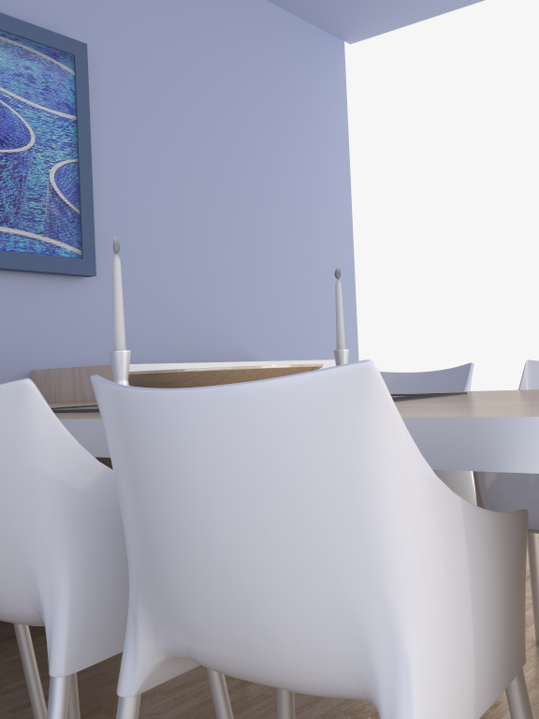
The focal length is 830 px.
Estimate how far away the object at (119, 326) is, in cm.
161.2
